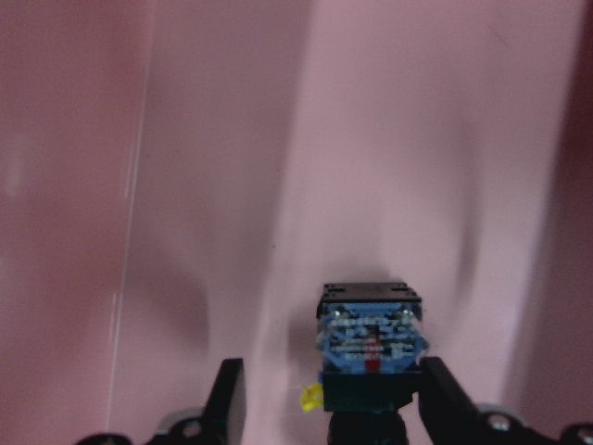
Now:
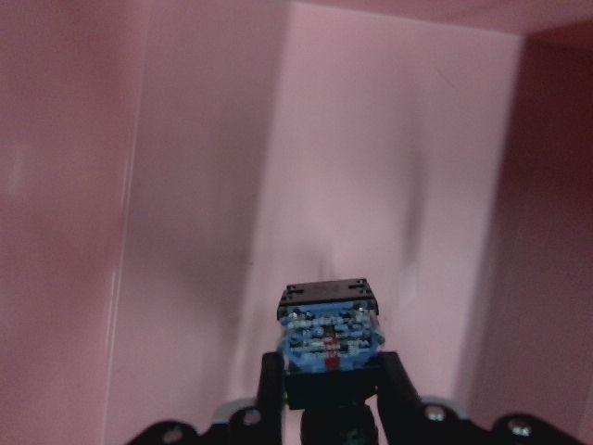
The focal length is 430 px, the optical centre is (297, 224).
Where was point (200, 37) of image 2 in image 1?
out of view
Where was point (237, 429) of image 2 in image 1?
on the gripper
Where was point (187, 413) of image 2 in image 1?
hidden
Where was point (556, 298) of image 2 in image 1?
out of view
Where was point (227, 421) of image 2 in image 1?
on the gripper
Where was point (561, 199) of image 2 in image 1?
out of view
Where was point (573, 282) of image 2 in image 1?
out of view
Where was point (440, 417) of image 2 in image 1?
on the gripper
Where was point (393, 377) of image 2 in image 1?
on the gripper
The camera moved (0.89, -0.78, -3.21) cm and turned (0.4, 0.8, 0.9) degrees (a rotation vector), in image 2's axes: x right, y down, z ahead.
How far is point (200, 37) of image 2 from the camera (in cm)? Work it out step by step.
In image 1: out of view, so can't triangulate
Depth ≈ 19.1 cm
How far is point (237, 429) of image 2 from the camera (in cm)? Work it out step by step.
In image 1: it moves with the camera, so can't triangulate
Depth ≈ 10.8 cm
